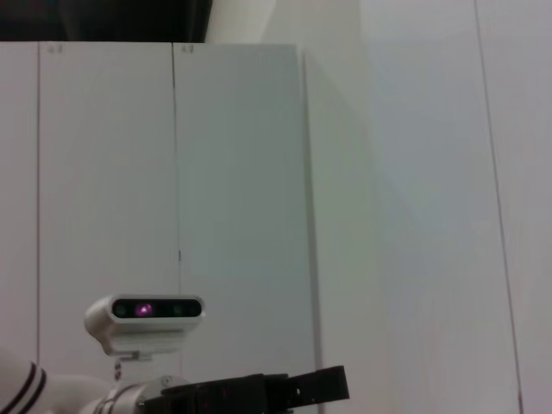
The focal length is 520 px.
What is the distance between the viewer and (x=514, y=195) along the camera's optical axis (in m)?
0.632

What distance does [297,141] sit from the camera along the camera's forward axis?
1.336 meters

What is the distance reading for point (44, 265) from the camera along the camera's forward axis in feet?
3.945

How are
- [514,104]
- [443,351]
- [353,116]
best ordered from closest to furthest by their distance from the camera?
[514,104] < [443,351] < [353,116]

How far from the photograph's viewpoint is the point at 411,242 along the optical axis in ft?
2.846

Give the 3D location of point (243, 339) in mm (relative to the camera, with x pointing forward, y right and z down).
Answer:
(1284, -94, 321)

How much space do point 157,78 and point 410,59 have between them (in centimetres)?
66.9

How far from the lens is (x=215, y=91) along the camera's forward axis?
130.4cm

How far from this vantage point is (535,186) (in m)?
0.598

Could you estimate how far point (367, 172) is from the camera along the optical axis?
1019 millimetres

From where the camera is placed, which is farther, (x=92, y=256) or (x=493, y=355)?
(x=92, y=256)

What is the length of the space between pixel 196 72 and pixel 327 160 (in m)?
0.397

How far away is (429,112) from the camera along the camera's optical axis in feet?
2.630

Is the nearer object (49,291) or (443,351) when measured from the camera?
(443,351)

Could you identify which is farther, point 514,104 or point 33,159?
point 33,159

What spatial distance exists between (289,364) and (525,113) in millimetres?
895

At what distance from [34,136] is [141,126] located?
237mm

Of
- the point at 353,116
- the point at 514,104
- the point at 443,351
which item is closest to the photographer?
the point at 514,104

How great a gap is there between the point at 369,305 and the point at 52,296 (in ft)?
2.356

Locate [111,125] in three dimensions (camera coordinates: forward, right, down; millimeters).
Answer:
(1246, -404, -197)

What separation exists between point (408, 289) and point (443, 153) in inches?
9.78

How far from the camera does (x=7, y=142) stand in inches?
46.96

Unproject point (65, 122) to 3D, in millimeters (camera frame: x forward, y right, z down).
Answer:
(1224, -502, -201)
